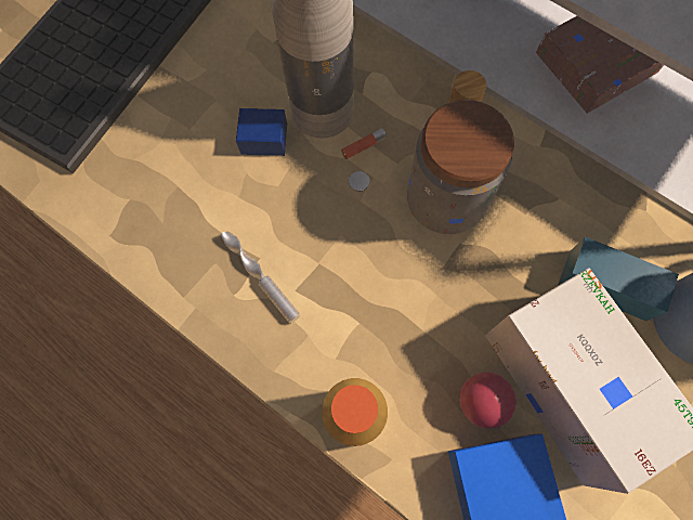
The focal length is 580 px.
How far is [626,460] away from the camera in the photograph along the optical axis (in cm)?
38.1

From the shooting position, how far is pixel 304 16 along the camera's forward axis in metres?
0.401

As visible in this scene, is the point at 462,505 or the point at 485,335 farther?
the point at 485,335

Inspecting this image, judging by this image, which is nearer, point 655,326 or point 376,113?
point 655,326

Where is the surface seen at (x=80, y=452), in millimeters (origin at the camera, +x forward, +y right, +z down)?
(1341, -618, 447)

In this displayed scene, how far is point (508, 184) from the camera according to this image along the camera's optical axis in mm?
529

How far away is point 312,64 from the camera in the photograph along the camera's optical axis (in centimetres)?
44.0

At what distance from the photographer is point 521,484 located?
420 millimetres

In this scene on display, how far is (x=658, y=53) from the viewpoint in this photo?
1.318ft

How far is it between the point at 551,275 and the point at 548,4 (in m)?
0.281

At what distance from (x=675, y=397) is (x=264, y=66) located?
45.4 centimetres

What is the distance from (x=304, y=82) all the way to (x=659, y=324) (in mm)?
354

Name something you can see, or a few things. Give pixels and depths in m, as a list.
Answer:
- bottle [354, 412]: 0.368 m
- battery [364, 143]: 0.533 m
- box [595, 386]: 0.396 m
- ball [487, 400]: 0.430 m

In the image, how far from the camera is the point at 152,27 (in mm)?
568

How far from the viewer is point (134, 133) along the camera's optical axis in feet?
1.808

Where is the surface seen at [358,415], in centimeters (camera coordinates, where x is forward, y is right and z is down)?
(36.8, 0.8, 9.9)

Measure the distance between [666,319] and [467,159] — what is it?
217 mm

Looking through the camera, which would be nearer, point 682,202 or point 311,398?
point 311,398
